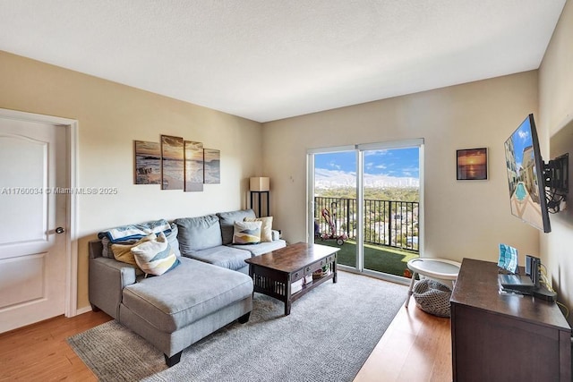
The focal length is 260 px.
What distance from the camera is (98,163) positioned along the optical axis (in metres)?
2.82

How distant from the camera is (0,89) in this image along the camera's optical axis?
7.37 feet

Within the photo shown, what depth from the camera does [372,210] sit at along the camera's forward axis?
13.1ft

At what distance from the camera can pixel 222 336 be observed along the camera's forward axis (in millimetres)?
2256

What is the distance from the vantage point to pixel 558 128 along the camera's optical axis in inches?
69.4

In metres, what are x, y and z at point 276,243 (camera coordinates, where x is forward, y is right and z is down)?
(3.79, -0.15, 0.77)

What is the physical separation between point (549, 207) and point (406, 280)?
2104 millimetres

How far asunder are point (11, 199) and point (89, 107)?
1.12 m

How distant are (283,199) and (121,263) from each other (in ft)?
8.87

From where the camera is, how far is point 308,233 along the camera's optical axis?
14.3 feet

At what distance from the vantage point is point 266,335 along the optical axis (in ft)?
7.50

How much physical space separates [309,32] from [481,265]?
229 cm

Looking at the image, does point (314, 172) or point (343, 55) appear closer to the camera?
point (343, 55)

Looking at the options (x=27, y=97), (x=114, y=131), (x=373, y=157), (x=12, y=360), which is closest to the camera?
(x=12, y=360)

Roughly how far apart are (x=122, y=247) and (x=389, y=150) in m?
3.44

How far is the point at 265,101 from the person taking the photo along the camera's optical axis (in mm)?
3652

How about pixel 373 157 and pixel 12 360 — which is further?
pixel 373 157

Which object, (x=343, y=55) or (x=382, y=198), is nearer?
(x=343, y=55)

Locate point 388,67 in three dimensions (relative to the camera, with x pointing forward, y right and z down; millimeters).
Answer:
(2570, 1010, -1228)

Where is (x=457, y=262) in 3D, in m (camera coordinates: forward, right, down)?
(2.92, 1.93, 0.81)

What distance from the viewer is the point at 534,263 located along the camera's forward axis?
161 centimetres

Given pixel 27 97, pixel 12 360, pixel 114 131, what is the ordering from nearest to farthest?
pixel 12 360 → pixel 27 97 → pixel 114 131

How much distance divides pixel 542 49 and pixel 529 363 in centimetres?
250
